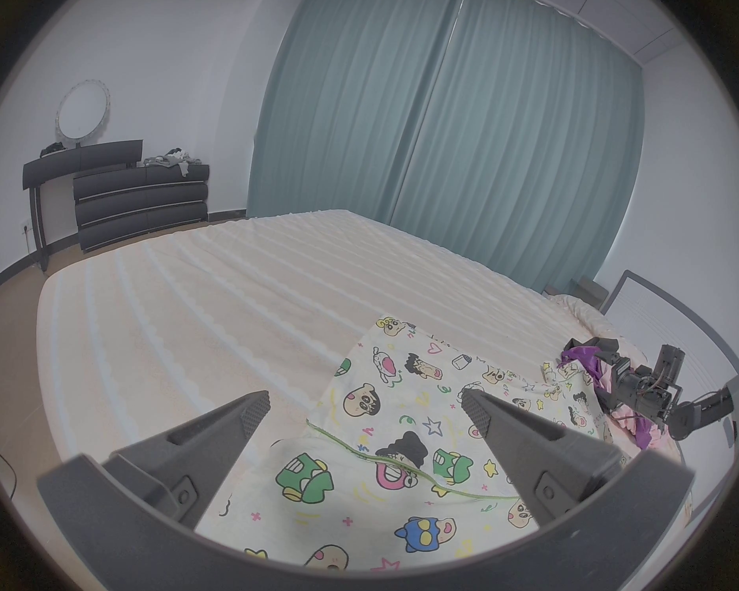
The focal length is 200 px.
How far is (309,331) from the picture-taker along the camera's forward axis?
0.295m

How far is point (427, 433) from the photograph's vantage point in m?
0.205

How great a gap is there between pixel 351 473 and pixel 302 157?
1.953 meters

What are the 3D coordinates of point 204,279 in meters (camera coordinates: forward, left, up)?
(0.310, 0.300, 0.029)

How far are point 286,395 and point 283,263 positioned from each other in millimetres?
329

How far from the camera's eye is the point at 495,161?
3.576 feet

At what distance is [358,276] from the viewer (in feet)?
1.643

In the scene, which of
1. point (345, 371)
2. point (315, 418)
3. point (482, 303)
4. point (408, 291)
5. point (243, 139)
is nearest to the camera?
point (315, 418)

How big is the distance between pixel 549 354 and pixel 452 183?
124.0cm

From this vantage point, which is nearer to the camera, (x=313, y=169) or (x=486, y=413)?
(x=486, y=413)

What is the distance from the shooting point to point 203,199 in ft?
4.685

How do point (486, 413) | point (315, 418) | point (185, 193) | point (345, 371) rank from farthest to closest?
point (185, 193) > point (345, 371) > point (315, 418) > point (486, 413)

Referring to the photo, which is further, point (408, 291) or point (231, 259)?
point (408, 291)

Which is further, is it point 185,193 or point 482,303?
point 185,193

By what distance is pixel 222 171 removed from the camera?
1.462 meters

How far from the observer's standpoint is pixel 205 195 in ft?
4.670

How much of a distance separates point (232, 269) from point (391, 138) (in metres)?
1.443

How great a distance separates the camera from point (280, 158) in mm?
1529

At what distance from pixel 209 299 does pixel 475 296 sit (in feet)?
2.303

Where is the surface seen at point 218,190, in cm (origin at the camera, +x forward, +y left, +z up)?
(153.3, 143.8, 100.7)

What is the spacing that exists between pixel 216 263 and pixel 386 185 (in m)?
1.350

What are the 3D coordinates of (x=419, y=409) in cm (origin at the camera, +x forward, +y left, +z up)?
(23.1, -6.2, -14.1)

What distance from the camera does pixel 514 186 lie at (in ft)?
3.660
